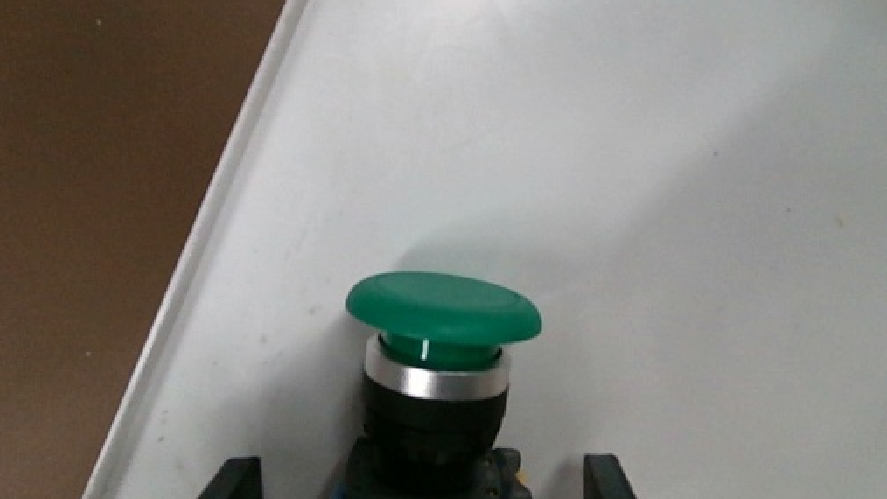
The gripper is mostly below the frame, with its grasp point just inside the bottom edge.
Q1. wrist camera vertical offset from the gripper axis to the green-capped button
[inches] No need to be exact. Reply in plain English.
A1. Should be 2 inches up.

